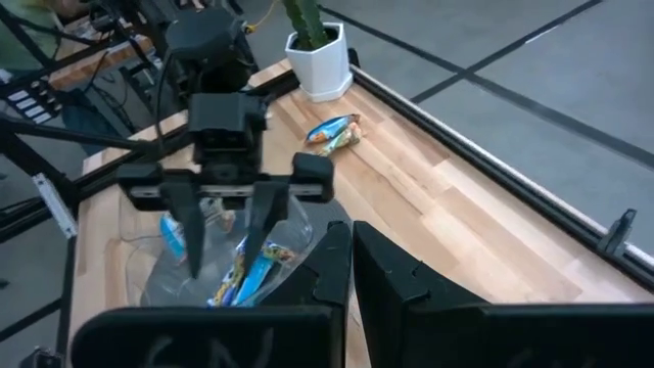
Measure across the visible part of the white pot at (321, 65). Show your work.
Real span ≈ 12.4 cm
Opposite edges: (295, 72), (346, 55)
Apparent span = √((346 − 295)² + (72 − 55)²) = 54 px
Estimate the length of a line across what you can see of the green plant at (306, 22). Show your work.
Real span ≈ 5.9 cm
Opposite edges: (293, 26), (320, 19)
Apparent span = √((320 − 293)² + (26 − 19)²) = 28 px
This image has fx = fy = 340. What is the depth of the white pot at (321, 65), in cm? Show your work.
Depth = focal length × real span / apparent span = 340 × 12.4 / 54 = 78.1 cm
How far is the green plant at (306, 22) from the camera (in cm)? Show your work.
Depth = focal length × real span / apparent span = 340 × 5.9 / 28 = 71.6 cm
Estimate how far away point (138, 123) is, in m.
2.423
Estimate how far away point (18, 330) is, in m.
1.620
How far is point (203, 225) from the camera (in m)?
0.284
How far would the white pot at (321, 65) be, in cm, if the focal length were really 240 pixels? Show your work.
Depth = focal length × real span / apparent span = 240 × 12.4 / 54 = 55.1 cm
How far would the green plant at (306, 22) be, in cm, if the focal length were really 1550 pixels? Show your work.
Depth = focal length × real span / apparent span = 1550 × 5.9 / 28 = 326.6 cm
